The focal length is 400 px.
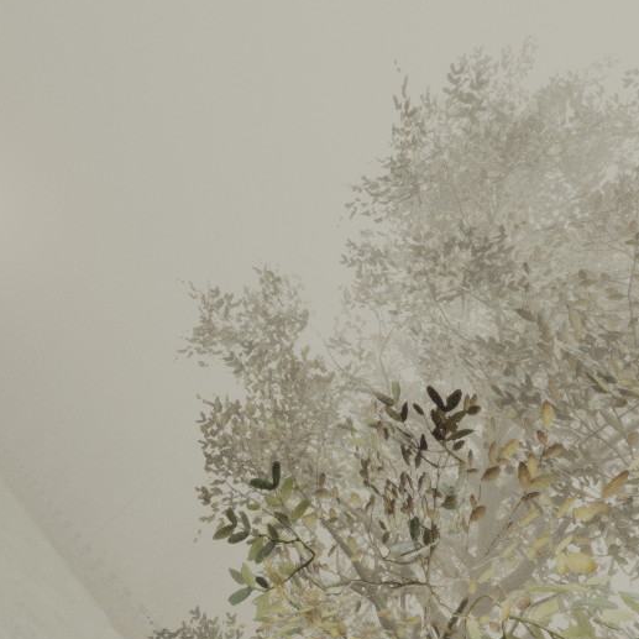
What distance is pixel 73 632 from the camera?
17245 millimetres

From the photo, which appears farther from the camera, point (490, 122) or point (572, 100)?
point (572, 100)

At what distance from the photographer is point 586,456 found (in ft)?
14.4

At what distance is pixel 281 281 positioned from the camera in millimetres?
8101

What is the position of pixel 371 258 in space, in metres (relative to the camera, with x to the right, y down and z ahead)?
(1.11, -1.26, 8.24)

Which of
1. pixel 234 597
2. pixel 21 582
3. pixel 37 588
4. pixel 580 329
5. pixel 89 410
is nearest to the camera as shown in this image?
pixel 234 597

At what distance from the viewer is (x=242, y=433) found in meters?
6.19

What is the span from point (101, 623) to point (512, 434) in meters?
25.6

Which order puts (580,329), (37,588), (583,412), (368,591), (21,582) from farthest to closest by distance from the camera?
(37,588)
(21,582)
(368,591)
(583,412)
(580,329)

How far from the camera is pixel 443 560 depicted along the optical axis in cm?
751

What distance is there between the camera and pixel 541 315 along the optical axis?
3.99 m

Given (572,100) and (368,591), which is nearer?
(368,591)

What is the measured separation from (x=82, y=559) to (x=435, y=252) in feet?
113

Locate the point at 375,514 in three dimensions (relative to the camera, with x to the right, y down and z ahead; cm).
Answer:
(131, 453, 912)

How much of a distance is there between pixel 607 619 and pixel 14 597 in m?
20.4

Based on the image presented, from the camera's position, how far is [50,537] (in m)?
28.5

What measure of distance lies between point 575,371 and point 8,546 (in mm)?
27056

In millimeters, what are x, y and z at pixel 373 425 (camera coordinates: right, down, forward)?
(478, 918, 3397)

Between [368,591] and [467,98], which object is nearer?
[368,591]
